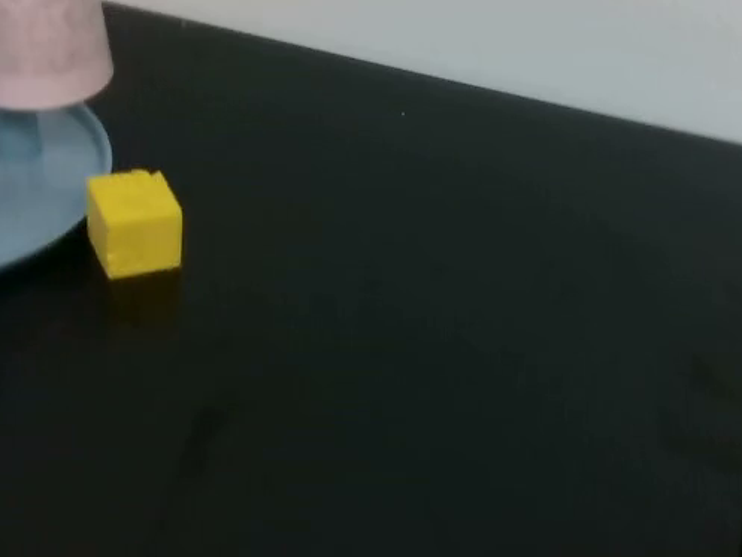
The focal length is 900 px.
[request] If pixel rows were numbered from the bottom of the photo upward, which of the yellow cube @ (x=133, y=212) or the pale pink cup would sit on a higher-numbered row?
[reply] the pale pink cup
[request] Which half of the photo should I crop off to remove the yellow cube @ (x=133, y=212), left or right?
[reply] left
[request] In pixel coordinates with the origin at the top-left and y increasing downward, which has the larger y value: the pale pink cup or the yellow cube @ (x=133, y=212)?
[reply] the yellow cube
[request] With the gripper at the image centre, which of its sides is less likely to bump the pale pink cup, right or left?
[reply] right
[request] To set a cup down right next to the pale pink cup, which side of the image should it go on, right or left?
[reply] left
